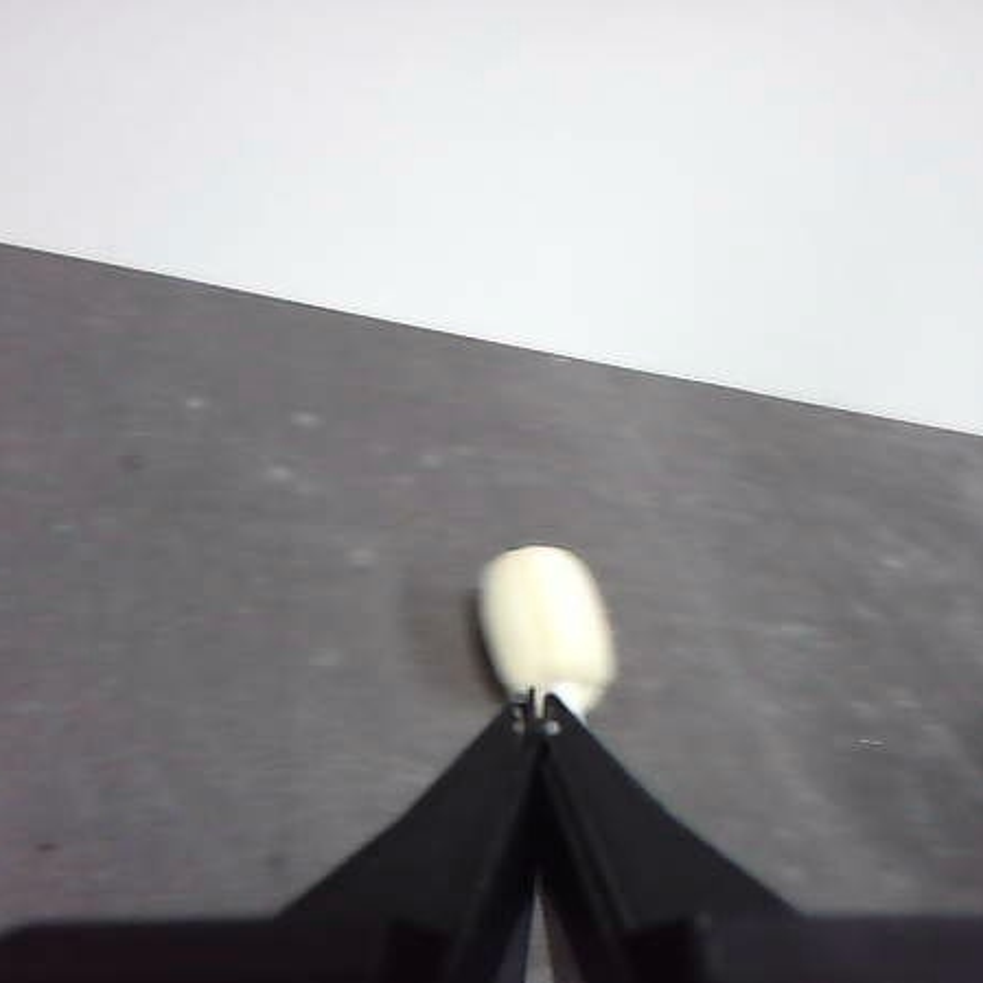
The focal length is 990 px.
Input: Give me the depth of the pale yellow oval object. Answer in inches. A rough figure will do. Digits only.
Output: 17
